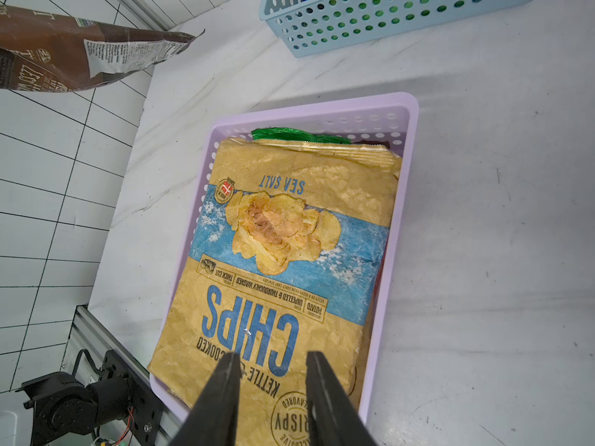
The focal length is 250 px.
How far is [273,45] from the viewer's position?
0.43m

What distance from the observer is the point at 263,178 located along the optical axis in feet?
0.89

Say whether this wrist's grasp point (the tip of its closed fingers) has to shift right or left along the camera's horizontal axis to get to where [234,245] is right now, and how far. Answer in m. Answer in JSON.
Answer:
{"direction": "left", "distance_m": 0.061}

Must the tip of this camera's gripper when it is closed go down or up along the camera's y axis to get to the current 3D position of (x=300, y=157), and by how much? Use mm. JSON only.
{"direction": "up", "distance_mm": 114}

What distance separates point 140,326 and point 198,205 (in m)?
0.29

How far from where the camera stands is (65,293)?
56.3 cm

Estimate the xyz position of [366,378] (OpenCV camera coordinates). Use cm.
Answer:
(5.1, 11.0, 19.6)

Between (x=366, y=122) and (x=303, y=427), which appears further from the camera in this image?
(x=366, y=122)

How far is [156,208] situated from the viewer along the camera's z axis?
50.3 cm

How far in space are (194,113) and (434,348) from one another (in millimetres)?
533

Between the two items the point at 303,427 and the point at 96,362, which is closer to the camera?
the point at 303,427

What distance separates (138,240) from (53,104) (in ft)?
1.11

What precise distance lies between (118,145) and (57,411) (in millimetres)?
557

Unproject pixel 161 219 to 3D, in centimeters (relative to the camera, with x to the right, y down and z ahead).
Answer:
(-28.1, -0.8, 48.6)

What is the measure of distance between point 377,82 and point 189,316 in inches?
13.97

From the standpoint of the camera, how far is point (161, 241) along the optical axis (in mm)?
473

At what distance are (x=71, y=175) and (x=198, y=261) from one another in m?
0.52

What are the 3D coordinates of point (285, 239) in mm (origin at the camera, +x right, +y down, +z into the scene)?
(-13, 15, 249)

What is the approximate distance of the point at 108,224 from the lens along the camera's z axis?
0.62 metres

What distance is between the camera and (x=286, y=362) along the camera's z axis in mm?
232

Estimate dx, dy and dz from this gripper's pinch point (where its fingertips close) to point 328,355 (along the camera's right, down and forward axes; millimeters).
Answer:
(35, 57, 125)

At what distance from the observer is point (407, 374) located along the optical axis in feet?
0.83

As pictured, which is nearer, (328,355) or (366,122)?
(328,355)

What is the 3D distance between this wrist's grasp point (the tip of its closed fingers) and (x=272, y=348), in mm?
158

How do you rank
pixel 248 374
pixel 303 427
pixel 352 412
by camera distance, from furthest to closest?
1. pixel 248 374
2. pixel 303 427
3. pixel 352 412

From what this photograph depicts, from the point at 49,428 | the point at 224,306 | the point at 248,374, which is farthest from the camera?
the point at 49,428

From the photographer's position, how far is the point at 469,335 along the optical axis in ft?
0.79
